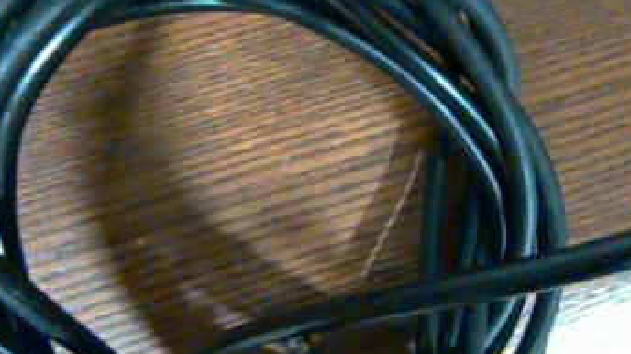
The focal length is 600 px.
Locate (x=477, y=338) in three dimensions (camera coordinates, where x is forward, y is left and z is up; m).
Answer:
(0.101, -0.028, -0.028)

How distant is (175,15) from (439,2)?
45mm

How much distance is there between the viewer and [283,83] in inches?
4.23

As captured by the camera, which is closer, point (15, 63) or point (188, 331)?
point (15, 63)

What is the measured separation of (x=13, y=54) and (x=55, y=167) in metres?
0.03

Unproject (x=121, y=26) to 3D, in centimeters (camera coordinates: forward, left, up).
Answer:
(10.5, 3.2, 2.5)

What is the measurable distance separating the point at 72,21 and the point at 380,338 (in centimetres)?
7.4

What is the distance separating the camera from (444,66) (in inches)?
3.96

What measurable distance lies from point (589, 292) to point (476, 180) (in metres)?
0.04

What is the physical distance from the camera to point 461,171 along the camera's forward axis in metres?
0.11

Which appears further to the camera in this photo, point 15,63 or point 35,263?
point 35,263

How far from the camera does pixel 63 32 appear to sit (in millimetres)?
88

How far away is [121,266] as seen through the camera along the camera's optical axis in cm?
11.0

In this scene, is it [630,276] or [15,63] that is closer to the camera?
[15,63]

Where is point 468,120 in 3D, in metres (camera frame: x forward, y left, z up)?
(0.100, -0.026, 0.010)

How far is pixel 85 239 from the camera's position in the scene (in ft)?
0.36

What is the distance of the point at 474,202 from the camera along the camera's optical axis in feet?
0.35

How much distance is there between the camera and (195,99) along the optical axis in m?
0.11

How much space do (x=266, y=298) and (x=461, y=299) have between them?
3.6 cm

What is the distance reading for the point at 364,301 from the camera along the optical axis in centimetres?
10.9

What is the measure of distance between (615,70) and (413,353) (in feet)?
0.22
